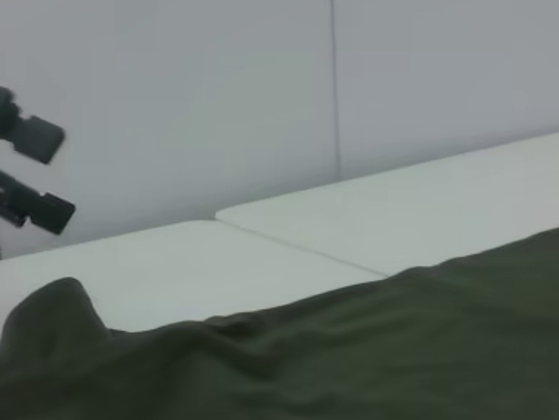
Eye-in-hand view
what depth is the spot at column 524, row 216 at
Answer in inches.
33.9
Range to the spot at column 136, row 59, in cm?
90.5
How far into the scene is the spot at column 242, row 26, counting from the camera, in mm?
963
